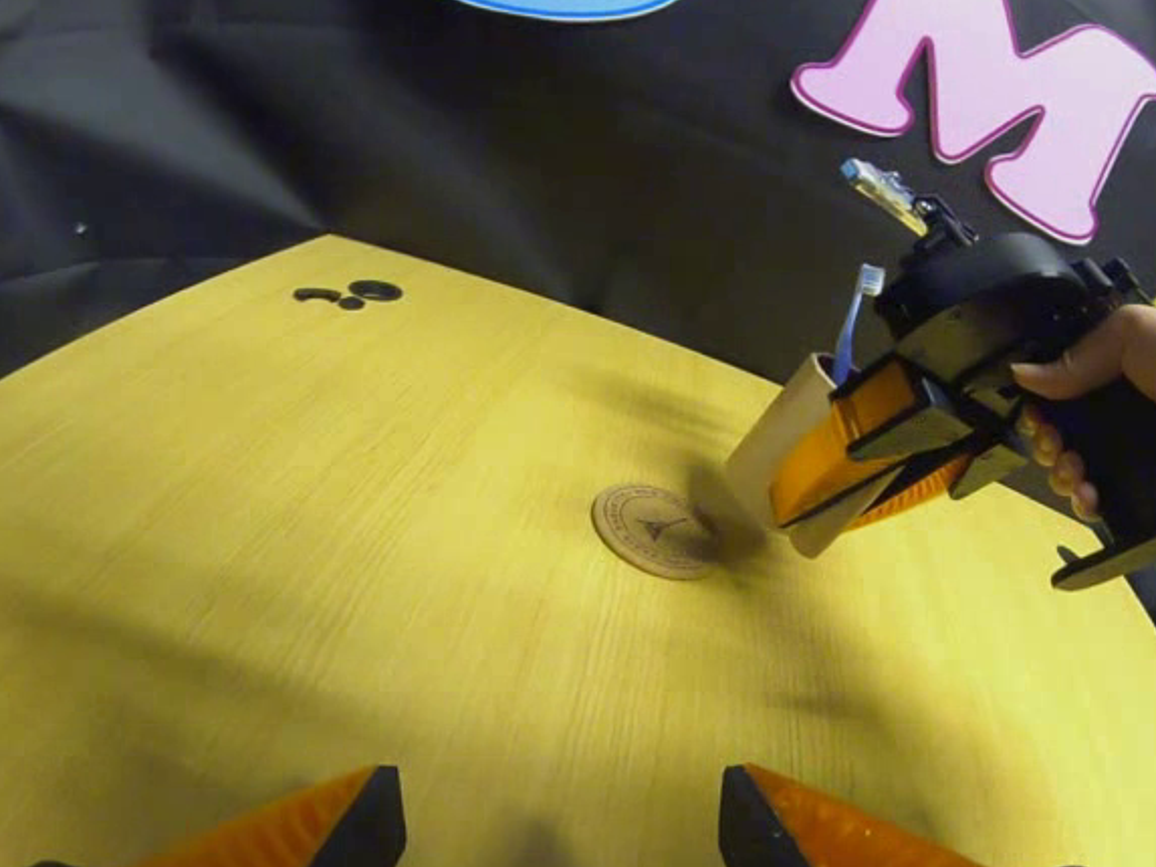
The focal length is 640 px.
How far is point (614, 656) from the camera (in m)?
0.300
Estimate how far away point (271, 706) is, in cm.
21.9
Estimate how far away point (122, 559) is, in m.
0.246
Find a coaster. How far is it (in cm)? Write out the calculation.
Location: (658, 535)
Edge pixels: (596, 500), (715, 560)
Apparent size = √((715 - 596)² + (560 - 500)²) = 133 px
Actual size ≈ 8.5 cm
Depth = focal length · actual size / apparent size = 640 · 8.5 / 133 = 40.9 cm
